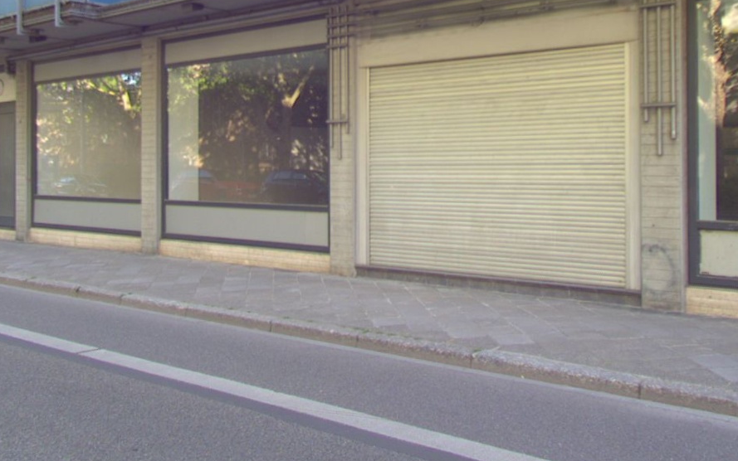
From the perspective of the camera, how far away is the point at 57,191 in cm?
1582

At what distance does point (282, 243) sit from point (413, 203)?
2228mm

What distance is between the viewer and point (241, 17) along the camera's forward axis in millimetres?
11344

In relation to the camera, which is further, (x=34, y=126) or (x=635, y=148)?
(x=34, y=126)

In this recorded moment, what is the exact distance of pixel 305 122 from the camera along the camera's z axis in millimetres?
21398

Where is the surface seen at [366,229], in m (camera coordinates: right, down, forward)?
(-0.04, -0.02, 10.46)

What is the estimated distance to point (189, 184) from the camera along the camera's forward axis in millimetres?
13326

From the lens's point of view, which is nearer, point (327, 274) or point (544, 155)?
point (544, 155)

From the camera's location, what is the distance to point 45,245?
597 inches

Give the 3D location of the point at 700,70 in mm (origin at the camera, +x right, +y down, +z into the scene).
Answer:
(3111, -1476, 7921)

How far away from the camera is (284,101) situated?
2073 cm

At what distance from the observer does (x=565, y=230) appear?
884cm

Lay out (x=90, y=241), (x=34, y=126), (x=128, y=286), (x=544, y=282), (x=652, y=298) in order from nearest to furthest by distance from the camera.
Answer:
(x=652, y=298) → (x=544, y=282) → (x=128, y=286) → (x=90, y=241) → (x=34, y=126)

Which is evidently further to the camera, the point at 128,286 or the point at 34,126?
the point at 34,126

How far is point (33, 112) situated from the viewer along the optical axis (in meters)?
15.2

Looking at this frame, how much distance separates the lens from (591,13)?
8484 millimetres

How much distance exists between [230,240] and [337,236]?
7.03 ft

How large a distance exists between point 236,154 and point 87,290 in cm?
965

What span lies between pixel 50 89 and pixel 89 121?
1.03 m

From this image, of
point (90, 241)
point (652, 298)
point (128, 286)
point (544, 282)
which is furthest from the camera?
point (90, 241)

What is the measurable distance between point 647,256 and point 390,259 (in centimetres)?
314

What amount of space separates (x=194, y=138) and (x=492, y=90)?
590 centimetres

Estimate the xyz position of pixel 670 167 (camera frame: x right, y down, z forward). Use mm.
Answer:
(2845, -594, 8041)
